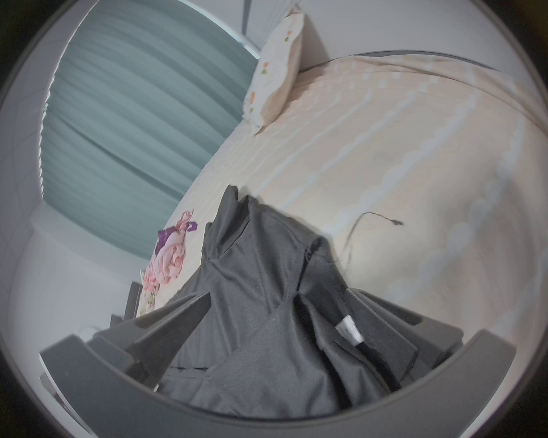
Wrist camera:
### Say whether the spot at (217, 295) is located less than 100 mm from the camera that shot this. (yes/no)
No.

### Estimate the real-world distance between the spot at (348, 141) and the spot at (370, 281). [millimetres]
167 mm.

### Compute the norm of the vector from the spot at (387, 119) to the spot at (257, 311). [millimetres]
280 mm.

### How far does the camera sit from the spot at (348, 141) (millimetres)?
167 mm.

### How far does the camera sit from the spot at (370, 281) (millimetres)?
91 mm.

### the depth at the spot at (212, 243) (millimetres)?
260 mm.

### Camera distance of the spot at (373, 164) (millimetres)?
130 mm.

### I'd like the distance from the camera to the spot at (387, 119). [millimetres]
135 mm.

